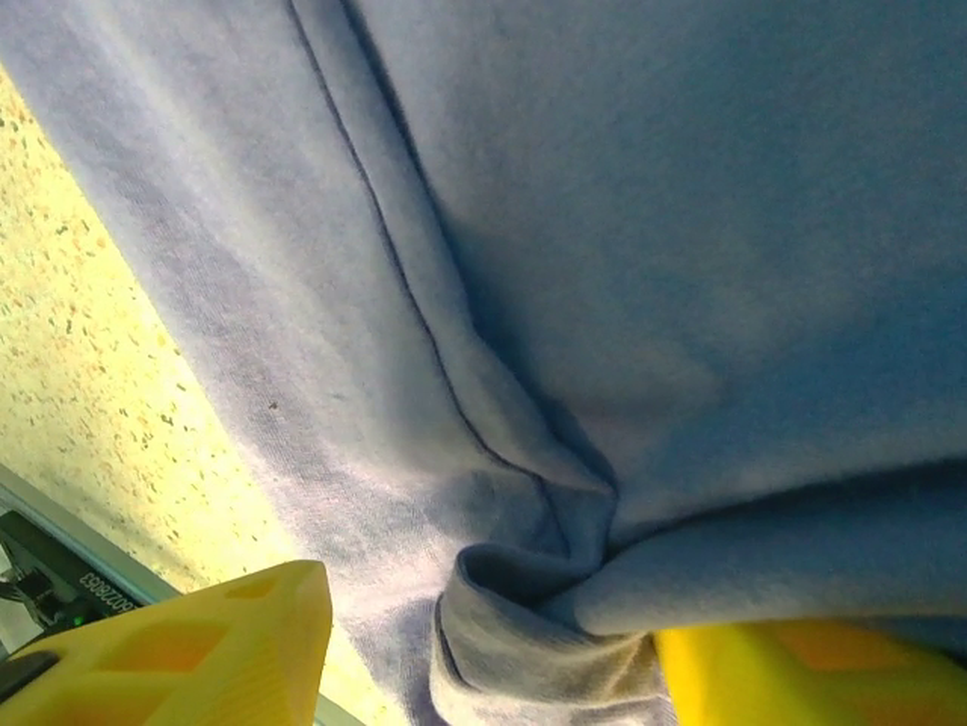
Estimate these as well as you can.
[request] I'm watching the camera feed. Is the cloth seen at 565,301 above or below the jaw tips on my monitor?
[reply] above
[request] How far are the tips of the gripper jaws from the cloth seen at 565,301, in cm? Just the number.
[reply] 4.7
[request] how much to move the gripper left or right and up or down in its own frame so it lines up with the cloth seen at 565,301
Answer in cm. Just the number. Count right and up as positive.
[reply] [0.9, 4.5]
